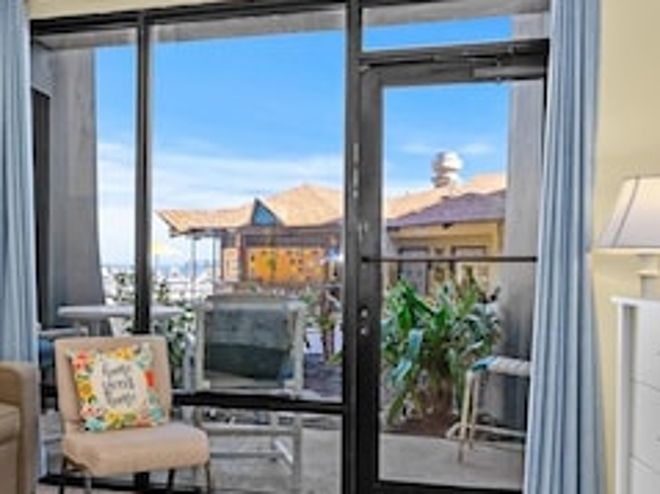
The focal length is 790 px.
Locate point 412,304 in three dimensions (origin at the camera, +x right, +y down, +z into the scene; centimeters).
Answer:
(33, 26, 364)

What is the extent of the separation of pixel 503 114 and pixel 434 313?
906 millimetres

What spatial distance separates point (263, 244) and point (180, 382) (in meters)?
0.80

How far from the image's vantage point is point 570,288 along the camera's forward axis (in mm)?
3327

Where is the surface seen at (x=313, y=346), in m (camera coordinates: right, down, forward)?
(-0.11, 0.46, 3.70)

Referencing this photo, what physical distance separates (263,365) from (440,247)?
977mm

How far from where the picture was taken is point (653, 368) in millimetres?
2510

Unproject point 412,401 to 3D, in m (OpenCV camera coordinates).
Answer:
(0.33, 0.69, 3.65)

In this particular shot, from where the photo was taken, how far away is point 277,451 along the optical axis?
3.78 meters

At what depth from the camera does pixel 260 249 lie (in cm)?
373

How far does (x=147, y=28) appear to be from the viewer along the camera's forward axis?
12.2ft

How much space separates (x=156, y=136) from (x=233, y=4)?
72 centimetres

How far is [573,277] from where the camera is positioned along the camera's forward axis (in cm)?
333

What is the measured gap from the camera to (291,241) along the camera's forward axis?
12.2 feet

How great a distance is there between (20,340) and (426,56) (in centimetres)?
226

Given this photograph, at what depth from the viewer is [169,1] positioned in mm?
3638

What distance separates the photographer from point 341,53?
367 centimetres

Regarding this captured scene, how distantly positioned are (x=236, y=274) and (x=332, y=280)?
18.3 inches
